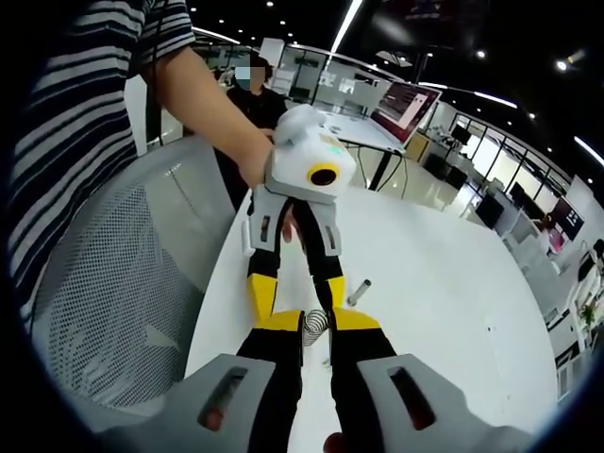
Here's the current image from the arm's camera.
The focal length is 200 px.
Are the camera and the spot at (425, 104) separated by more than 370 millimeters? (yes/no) yes
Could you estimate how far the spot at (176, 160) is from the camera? 231 millimeters
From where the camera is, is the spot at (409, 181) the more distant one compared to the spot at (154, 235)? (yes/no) yes
